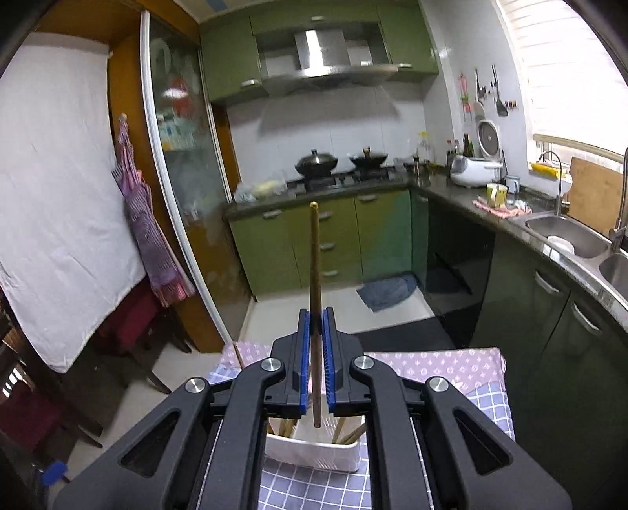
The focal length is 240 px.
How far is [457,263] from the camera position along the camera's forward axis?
1.073 meters

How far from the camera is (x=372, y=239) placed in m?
1.699

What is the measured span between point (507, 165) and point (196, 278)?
188.5cm

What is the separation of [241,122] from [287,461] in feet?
7.211

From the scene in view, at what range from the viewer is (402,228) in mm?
1658

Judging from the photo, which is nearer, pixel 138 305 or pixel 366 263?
pixel 138 305

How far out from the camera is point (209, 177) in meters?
1.454

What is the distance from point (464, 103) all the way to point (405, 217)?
103.1cm

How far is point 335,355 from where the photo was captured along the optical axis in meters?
0.087

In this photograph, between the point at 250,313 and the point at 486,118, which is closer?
the point at 486,118

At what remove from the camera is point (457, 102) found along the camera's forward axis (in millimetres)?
1286

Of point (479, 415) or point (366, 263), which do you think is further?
point (366, 263)

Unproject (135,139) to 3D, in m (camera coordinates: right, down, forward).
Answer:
(-0.883, -0.597, 0.857)

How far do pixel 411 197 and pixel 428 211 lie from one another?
0.283 m

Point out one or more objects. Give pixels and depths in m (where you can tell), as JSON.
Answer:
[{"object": "holder", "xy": [314, 450], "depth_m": 0.193}, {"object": "single brown chopstick", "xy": [314, 275], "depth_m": 0.112}, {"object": "sink", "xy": [571, 237]}]

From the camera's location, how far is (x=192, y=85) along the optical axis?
118.3 cm

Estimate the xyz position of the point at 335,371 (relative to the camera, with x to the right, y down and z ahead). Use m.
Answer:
(0.008, 0.039, 0.078)

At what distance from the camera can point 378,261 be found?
1792mm
